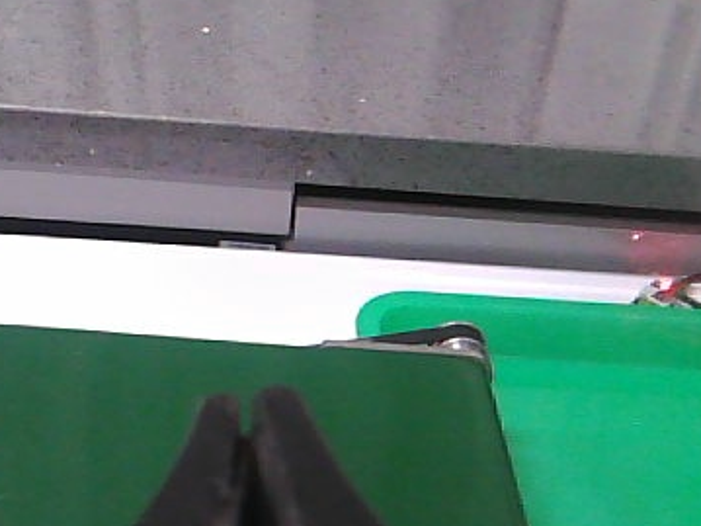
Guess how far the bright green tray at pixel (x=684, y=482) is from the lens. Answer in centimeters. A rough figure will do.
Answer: 51 centimeters
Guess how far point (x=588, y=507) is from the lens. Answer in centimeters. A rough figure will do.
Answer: 49 centimeters
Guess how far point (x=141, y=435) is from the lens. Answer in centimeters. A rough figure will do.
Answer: 39 centimeters
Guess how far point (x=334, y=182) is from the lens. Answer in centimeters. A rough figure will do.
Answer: 62 centimeters
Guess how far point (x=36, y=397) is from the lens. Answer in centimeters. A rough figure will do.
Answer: 40 centimeters
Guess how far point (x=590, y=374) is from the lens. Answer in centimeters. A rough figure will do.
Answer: 58 centimeters
